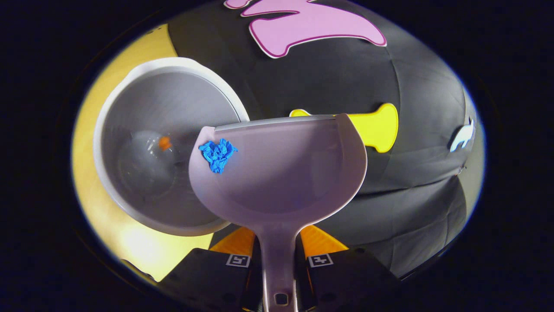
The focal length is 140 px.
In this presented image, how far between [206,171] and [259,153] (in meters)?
0.073

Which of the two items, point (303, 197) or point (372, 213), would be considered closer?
point (303, 197)

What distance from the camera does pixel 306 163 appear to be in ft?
0.529

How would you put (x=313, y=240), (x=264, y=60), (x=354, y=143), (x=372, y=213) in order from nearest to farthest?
1. (x=313, y=240)
2. (x=354, y=143)
3. (x=264, y=60)
4. (x=372, y=213)

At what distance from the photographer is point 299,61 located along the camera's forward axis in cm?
23.3

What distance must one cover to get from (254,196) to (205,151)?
0.089 m

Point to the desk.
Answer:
(143, 253)

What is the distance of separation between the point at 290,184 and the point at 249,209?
5.8cm

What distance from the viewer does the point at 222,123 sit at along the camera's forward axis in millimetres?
196

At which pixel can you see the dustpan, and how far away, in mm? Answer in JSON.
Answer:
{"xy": [281, 173], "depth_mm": 161}

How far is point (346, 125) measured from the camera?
159 mm

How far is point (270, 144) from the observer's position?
0.567ft

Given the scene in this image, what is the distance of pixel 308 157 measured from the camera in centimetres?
16.3

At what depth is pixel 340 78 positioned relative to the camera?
0.240 m

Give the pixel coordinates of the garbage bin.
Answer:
(130,208)

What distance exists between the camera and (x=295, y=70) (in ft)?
0.832

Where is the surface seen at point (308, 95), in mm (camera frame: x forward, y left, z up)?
(298, -75, 177)

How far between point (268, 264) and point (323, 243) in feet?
0.146

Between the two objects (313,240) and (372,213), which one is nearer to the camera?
(313,240)

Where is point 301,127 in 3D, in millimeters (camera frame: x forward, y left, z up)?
(175, -31, 48)
